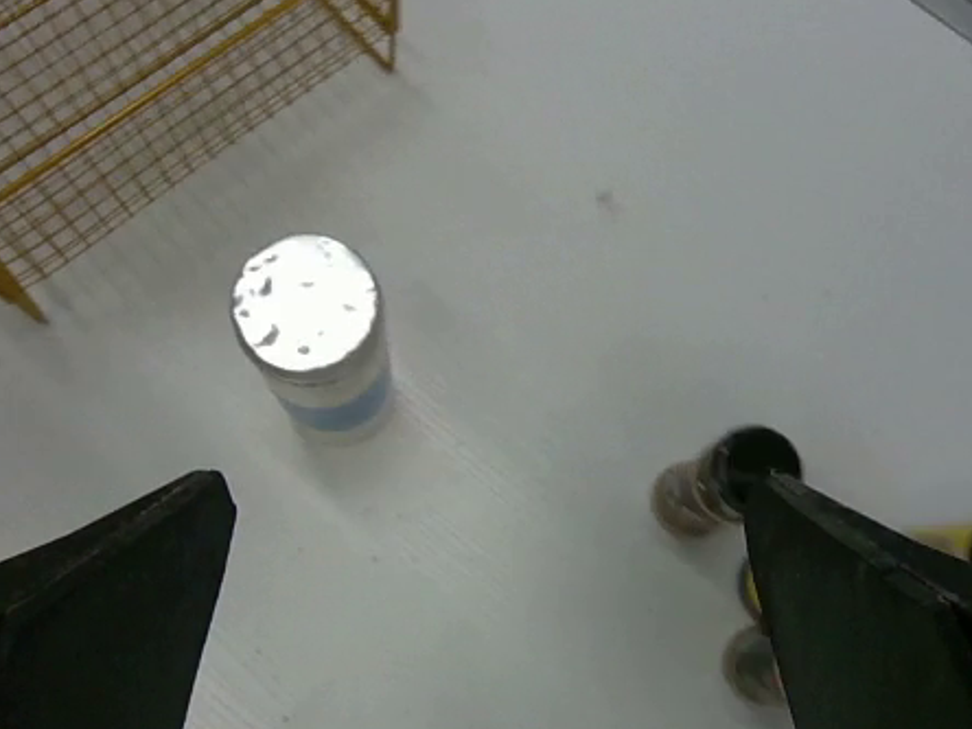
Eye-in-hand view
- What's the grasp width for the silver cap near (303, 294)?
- 56 millimeters or so.
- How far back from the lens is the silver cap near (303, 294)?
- Around 329 millimeters.
